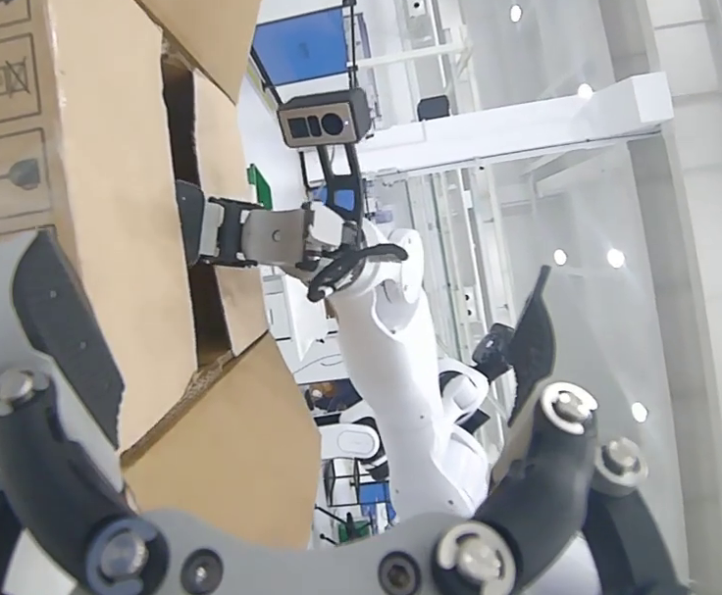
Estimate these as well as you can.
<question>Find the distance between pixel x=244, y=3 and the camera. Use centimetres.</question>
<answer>38 centimeters</answer>
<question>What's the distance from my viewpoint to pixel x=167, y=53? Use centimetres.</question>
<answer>29 centimeters</answer>
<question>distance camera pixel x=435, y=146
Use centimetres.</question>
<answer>527 centimeters</answer>
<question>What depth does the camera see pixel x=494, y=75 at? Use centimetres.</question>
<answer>580 centimeters</answer>
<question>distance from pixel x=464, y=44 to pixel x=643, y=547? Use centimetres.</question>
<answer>661 centimeters</answer>
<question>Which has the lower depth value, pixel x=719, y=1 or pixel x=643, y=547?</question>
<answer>Pixel x=643, y=547</answer>
